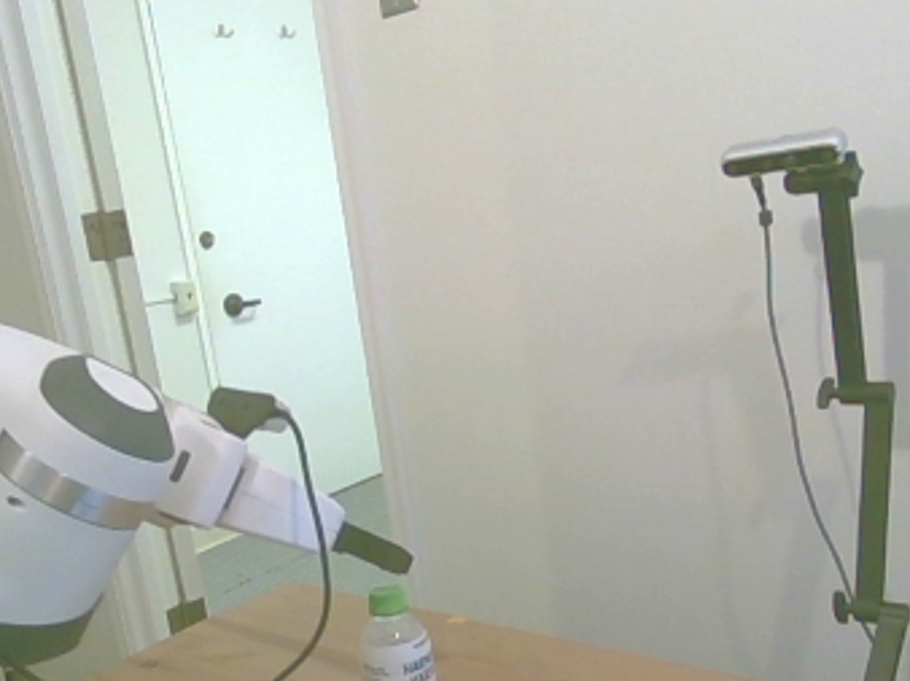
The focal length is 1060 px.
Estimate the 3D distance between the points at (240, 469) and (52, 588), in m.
0.139
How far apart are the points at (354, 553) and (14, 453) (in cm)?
26.2
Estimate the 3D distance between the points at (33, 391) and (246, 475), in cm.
14.5
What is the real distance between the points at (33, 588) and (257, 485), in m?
0.152
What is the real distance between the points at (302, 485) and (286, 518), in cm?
2.4
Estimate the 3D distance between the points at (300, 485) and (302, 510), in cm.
1.6
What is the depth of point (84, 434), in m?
0.578
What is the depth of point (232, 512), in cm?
68.4
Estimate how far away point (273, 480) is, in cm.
68.7
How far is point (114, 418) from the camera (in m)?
0.591
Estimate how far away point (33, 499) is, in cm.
58.1
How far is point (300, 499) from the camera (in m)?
0.694
